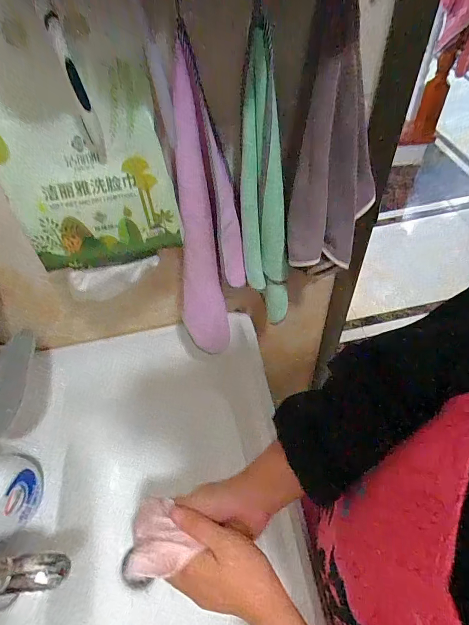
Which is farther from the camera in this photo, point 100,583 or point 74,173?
point 100,583

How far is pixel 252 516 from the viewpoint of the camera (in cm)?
37.5

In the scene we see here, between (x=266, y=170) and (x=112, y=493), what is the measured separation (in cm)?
57.6

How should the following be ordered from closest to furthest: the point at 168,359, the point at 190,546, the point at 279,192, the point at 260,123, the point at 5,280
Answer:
the point at 190,546
the point at 260,123
the point at 279,192
the point at 5,280
the point at 168,359

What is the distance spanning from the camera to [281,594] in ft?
1.046

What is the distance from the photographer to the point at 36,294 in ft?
1.852

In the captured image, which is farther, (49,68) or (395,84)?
(395,84)

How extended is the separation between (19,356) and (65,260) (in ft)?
0.925

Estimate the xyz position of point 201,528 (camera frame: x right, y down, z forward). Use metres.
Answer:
(-0.032, 0.210, 0.349)

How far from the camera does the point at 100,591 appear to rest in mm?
541

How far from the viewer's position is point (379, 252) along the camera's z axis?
64.3 centimetres

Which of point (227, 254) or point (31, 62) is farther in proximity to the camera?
point (227, 254)

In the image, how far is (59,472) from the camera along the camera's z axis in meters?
0.594

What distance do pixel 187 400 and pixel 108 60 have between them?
1.693 feet

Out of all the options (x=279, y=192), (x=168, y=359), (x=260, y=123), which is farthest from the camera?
(x=168, y=359)

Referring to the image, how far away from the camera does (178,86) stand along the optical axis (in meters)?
0.334

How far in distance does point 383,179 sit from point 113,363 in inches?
21.42

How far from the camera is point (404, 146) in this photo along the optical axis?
504 millimetres

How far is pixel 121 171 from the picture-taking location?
34.6cm

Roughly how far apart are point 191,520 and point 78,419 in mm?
362

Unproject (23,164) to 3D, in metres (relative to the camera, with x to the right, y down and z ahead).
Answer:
(-0.195, -0.137, 0.332)

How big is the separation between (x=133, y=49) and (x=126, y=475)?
0.622 m

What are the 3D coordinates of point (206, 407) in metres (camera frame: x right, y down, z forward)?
(-0.051, 0.175, 0.660)
